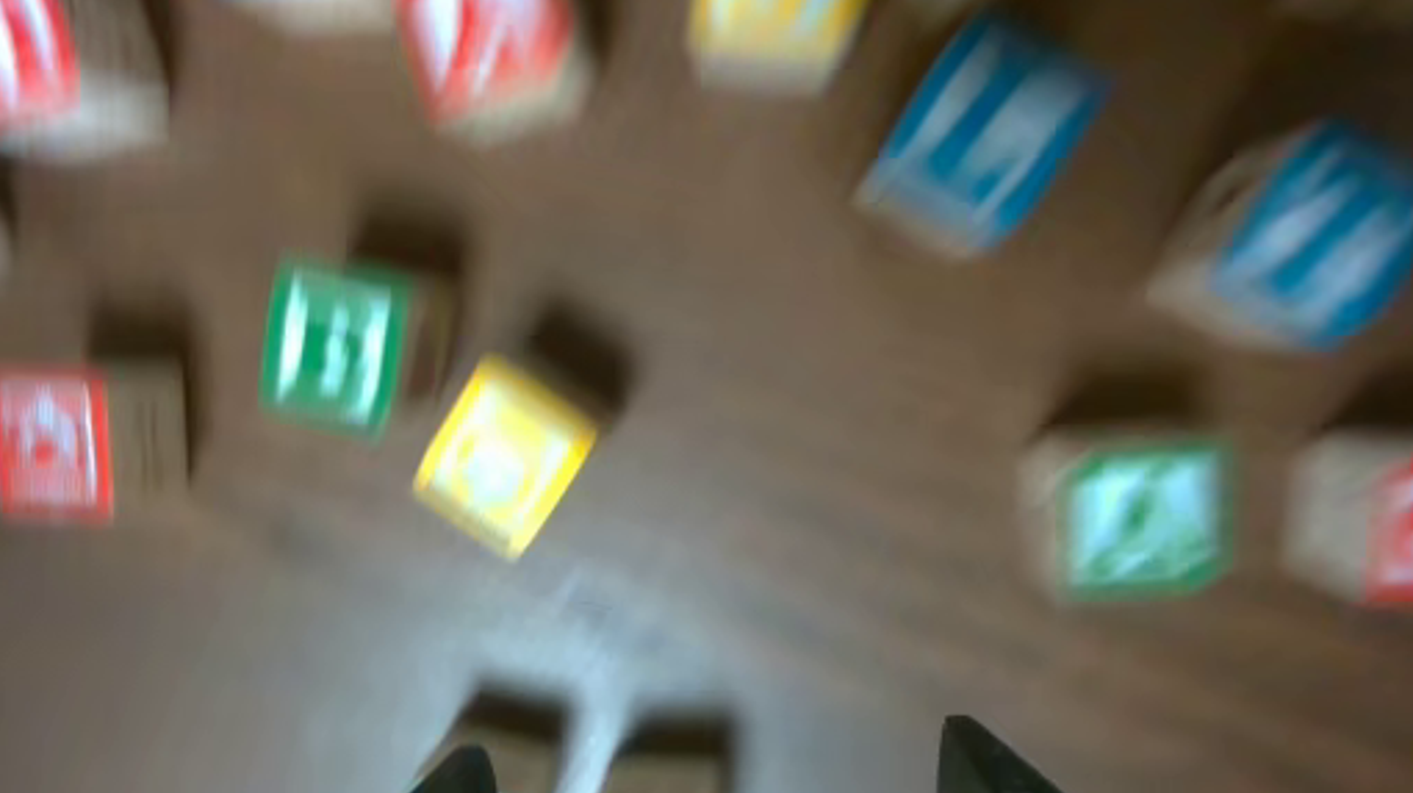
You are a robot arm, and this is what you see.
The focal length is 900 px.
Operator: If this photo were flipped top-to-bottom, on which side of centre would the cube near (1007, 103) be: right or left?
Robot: Right.
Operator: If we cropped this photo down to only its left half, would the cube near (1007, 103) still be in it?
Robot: No.
